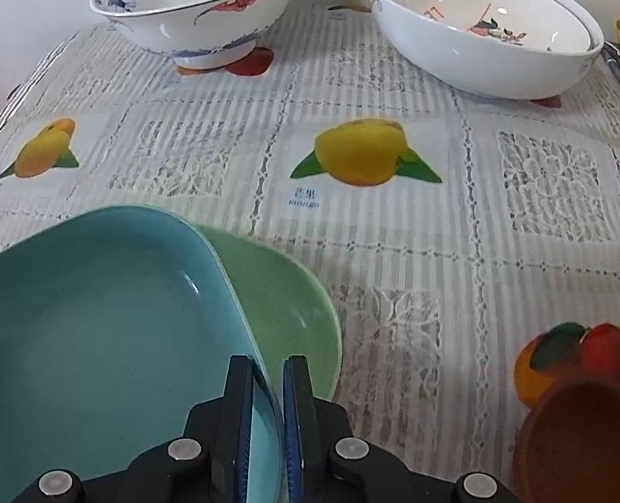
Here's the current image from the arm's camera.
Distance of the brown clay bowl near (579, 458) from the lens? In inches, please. I'd say 5.4 inches.
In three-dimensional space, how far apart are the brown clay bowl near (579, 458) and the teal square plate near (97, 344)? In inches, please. About 8.2 inches apart.
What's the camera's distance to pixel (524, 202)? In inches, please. Around 9.1 inches.
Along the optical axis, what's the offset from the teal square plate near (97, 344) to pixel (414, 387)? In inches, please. Pixel (414, 387) is 1.2 inches farther back.
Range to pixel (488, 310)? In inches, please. It's roughly 7.6 inches from the lens.
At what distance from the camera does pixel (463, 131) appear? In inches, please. I'd estimate 9.9 inches.
